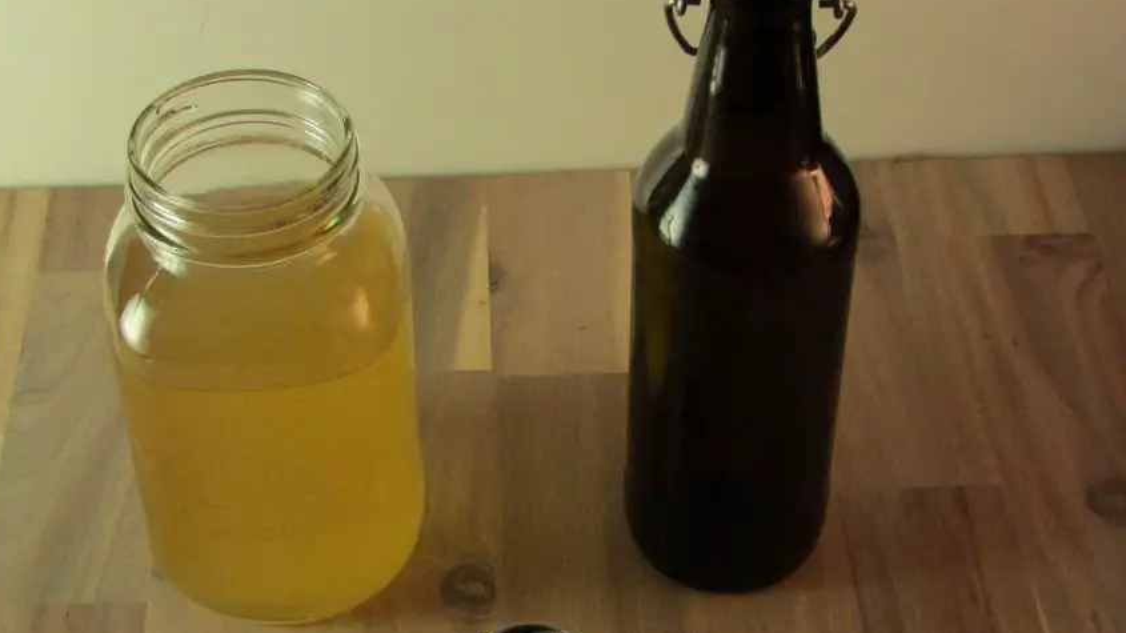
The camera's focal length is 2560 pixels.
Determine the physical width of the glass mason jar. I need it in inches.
4.3 inches

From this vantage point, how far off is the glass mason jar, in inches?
36.5 inches

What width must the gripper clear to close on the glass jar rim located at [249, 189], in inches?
3.4 inches

